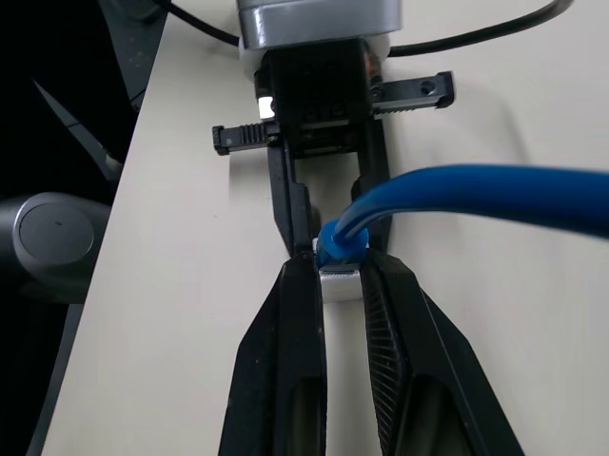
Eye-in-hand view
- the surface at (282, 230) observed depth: 15.4cm.
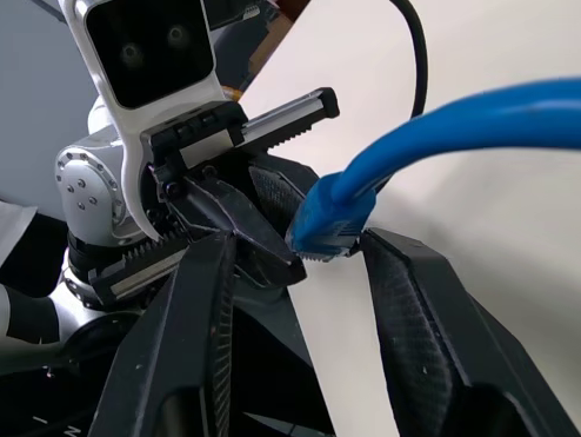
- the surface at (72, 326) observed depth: 29.9cm.
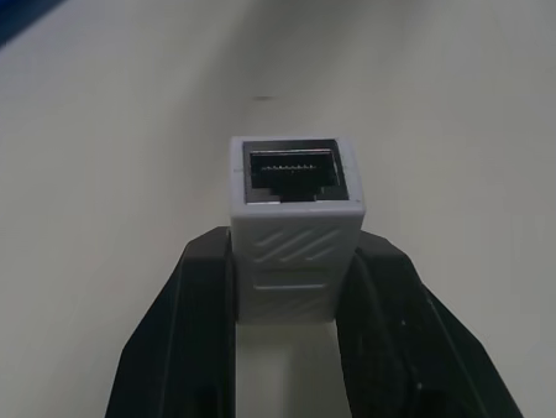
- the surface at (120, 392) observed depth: 6.1cm.
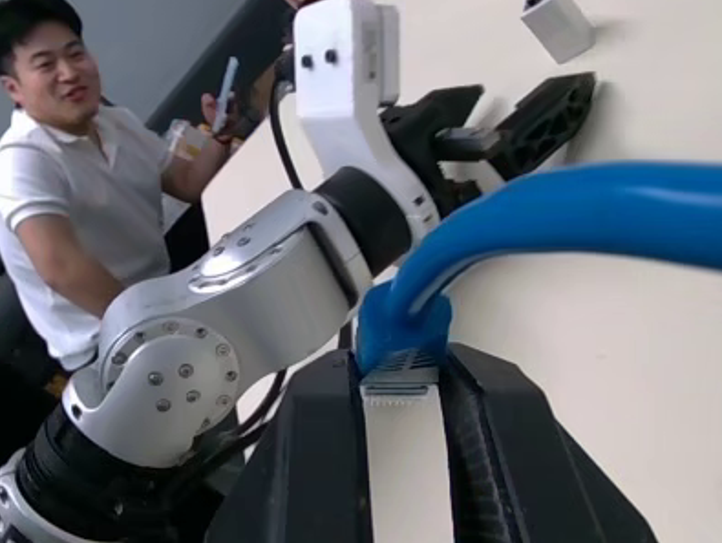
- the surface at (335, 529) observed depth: 6.1cm.
